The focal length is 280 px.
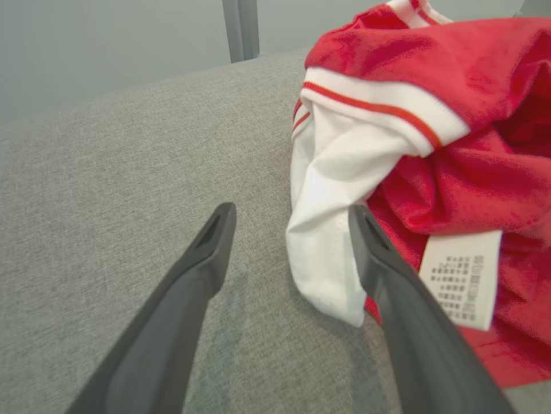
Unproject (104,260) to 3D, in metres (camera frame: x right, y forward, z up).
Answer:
(-0.086, 0.142, -0.027)

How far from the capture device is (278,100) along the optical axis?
23.7cm

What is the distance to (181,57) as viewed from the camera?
0.540 metres

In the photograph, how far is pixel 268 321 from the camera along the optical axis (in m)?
0.123

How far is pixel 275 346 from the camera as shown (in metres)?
0.117

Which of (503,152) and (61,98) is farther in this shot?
(61,98)

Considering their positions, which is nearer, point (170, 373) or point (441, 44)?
point (170, 373)

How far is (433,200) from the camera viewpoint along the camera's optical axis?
10.8cm

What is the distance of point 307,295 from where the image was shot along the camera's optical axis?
0.110 meters

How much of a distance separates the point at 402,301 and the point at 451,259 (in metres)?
0.039

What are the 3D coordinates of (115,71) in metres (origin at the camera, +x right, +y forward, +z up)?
(-0.297, 0.505, 0.252)

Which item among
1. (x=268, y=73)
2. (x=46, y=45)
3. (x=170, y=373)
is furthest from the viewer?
(x=46, y=45)

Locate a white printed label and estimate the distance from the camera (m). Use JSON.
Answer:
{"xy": [460, 279], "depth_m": 0.088}

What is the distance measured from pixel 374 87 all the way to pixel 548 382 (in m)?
0.141

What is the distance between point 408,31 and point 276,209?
0.338 ft

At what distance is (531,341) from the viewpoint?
0.107 m

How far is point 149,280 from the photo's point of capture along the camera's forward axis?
0.443 ft
